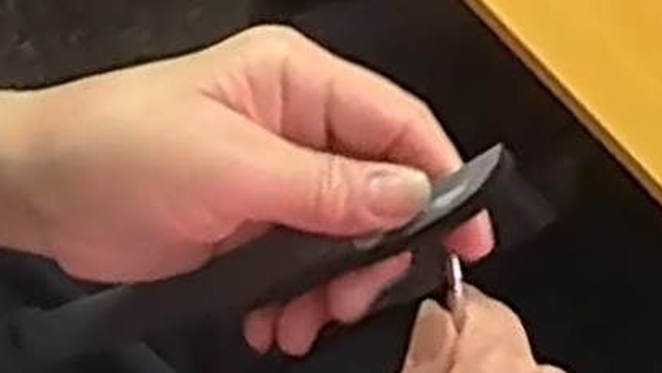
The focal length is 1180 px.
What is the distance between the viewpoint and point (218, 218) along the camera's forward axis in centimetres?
31.5

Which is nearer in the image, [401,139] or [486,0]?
[401,139]

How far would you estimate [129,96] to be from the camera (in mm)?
312

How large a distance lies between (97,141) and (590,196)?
0.39 m

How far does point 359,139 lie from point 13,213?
0.327 ft

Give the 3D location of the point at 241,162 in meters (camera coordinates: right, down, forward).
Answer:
(-0.024, -0.006, 0.309)

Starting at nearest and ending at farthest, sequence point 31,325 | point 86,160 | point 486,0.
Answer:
point 86,160 < point 31,325 < point 486,0

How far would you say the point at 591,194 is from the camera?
643mm

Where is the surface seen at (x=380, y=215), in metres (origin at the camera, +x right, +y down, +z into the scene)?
(0.013, 0.008, 0.323)

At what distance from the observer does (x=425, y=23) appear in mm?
697

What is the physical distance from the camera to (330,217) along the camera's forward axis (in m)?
0.32

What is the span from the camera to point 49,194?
313 millimetres

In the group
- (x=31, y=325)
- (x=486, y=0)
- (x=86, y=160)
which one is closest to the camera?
(x=86, y=160)

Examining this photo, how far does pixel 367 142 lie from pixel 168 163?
5.9 centimetres

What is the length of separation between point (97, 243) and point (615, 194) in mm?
373

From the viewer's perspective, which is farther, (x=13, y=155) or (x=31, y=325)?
(x=31, y=325)

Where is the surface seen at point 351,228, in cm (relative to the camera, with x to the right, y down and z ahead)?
(0.5, 1.2, 32.4)

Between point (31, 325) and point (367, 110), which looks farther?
point (31, 325)

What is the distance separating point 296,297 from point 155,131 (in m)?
0.07

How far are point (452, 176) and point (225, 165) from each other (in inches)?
2.47

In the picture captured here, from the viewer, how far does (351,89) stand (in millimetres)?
330

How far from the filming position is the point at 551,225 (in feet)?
2.12

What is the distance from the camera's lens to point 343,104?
1.078ft
